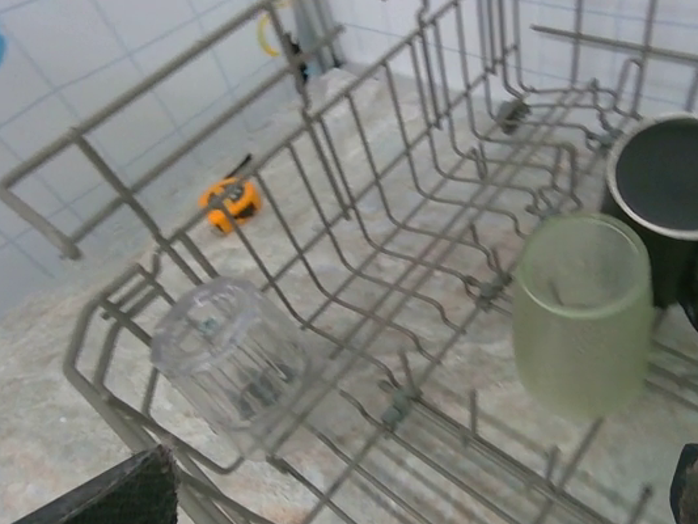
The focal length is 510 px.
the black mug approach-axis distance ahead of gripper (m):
0.20
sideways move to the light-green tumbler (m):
right 0.07
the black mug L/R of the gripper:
right
